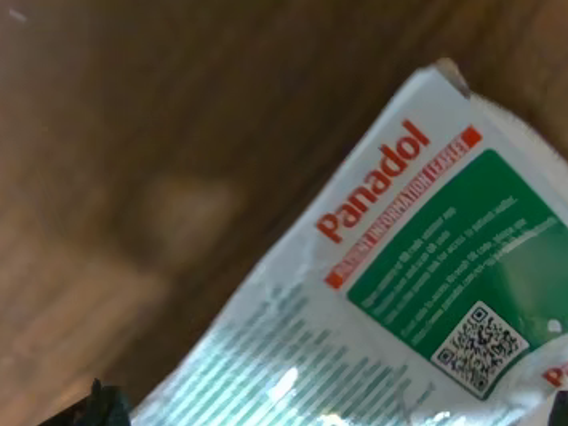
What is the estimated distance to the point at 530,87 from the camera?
9.7 centimetres

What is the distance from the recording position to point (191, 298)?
125mm

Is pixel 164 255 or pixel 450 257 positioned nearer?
pixel 450 257

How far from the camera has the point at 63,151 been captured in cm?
12.4

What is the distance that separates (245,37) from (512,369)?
0.09 metres

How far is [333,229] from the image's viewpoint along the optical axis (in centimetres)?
10.6

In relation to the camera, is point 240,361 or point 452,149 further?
point 240,361

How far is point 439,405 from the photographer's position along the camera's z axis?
4.36 inches

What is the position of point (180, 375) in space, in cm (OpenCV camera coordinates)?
(-2.5, 4.0, 12.8)

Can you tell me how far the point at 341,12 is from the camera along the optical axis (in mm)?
103

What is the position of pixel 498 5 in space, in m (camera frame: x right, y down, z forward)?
(0.040, -0.039, 0.096)

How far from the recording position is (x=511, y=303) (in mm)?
99

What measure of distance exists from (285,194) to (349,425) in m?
0.06

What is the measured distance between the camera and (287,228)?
11.5cm

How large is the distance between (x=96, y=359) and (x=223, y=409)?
3.6cm

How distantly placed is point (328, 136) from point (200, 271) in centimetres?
4.3

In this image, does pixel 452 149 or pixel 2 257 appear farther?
pixel 2 257

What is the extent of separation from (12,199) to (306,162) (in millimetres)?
72

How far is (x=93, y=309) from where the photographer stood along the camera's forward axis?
0.13 meters

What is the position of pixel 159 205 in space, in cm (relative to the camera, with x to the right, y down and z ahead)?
(-2.8, -0.1, 12.1)

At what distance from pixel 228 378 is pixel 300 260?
0.04 m
